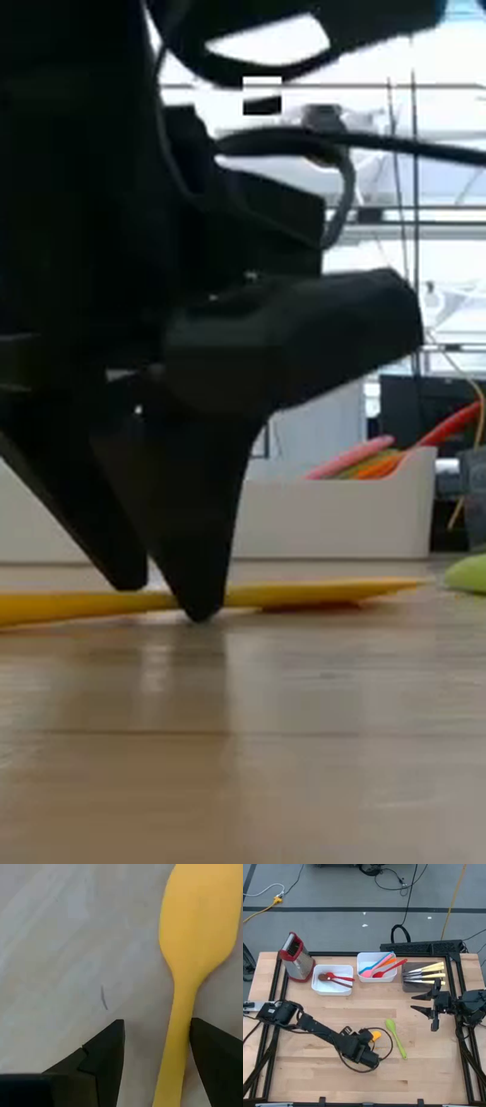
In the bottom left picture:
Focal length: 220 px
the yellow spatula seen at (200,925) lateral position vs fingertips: 1.9 cm to the right
